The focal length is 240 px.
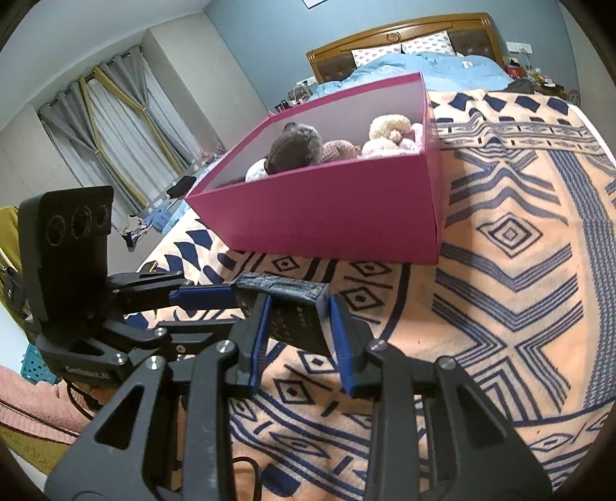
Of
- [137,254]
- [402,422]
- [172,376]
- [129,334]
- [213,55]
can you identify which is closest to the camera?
[402,422]

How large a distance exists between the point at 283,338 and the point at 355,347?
0.230 ft

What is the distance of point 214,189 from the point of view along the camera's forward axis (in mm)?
327

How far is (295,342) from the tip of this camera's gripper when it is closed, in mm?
23

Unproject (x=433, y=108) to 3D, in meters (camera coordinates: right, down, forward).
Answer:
(0.255, -0.254, 0.342)

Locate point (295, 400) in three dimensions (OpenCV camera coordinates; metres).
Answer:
(-0.002, 0.121, 0.152)

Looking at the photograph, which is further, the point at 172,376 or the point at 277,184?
the point at 277,184

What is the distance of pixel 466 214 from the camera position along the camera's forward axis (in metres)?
0.185

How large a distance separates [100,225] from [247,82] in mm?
2979

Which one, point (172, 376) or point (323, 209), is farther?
point (323, 209)

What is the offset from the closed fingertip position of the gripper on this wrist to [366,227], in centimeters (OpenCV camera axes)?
(5.2, -4.8, 4.9)

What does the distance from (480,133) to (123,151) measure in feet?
8.934

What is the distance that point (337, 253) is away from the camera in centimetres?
22.7

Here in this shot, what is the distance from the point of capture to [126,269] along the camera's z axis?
168.1cm

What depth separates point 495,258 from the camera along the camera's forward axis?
143mm

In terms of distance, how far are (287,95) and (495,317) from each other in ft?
9.219

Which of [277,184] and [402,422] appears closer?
[402,422]

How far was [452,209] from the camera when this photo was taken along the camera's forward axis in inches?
7.84

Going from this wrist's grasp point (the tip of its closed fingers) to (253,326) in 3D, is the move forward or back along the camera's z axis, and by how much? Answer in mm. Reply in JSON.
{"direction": "back", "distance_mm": 39}

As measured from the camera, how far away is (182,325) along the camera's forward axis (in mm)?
107

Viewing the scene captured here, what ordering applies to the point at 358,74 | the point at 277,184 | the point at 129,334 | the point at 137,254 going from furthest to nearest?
the point at 137,254
the point at 358,74
the point at 277,184
the point at 129,334

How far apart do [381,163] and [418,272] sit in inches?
3.96

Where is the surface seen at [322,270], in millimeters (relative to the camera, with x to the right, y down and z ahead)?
(24, 28, 234)

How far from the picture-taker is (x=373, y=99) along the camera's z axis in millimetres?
290

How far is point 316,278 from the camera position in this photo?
0.756ft

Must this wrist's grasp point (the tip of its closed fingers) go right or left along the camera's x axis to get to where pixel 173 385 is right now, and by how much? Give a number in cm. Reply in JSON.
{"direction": "left", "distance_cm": 4.4}

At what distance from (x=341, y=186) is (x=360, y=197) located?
0.051 ft
